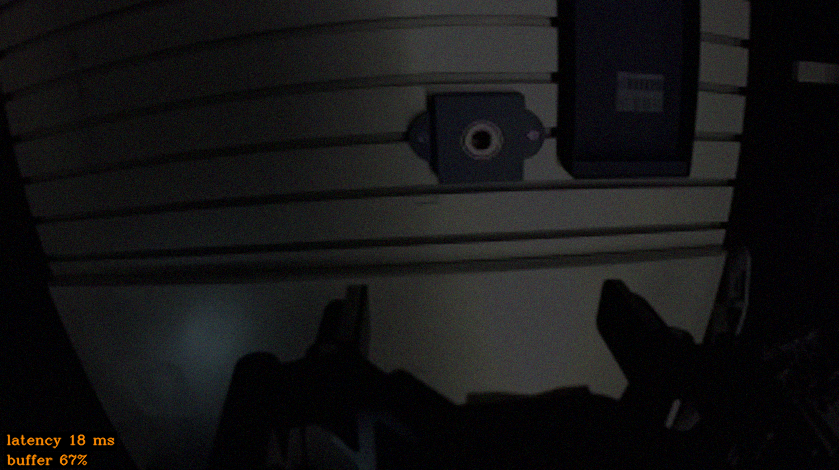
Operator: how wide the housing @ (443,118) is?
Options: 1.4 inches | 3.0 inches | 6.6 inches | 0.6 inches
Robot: 3.0 inches
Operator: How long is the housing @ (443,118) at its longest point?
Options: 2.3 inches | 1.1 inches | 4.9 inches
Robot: 4.9 inches
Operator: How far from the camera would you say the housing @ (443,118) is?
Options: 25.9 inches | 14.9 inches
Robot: 14.9 inches
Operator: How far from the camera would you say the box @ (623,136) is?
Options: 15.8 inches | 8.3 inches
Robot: 15.8 inches
